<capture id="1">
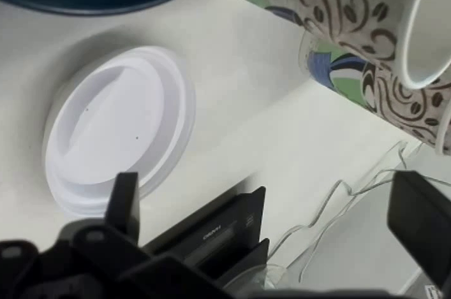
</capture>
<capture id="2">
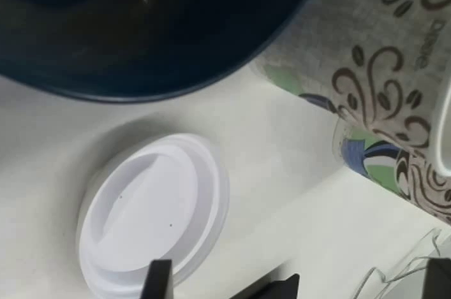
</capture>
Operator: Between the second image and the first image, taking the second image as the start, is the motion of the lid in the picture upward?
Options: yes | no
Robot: yes
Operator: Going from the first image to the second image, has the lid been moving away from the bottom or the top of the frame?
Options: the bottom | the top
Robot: the top
